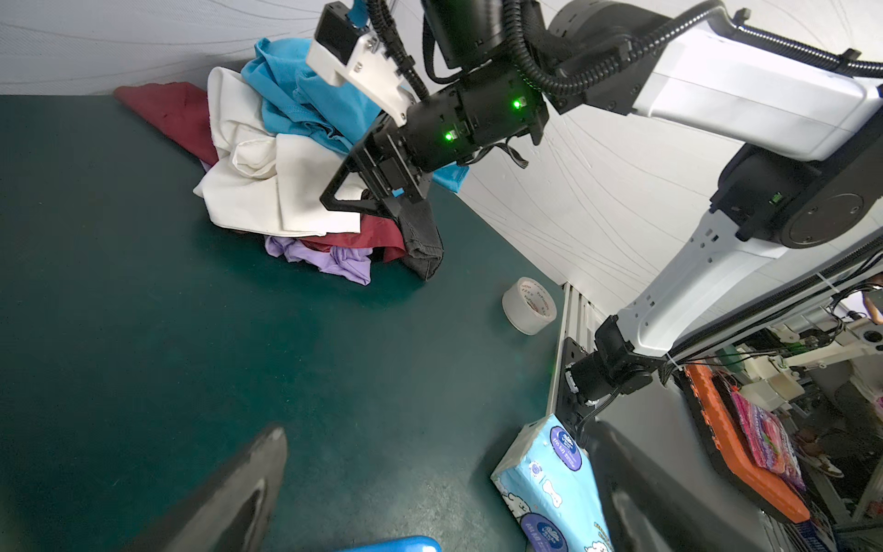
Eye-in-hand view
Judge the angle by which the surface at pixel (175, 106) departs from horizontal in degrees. 4
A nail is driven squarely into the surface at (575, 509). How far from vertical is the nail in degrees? 4
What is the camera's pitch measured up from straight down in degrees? 54
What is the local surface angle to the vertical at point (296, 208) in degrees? 52
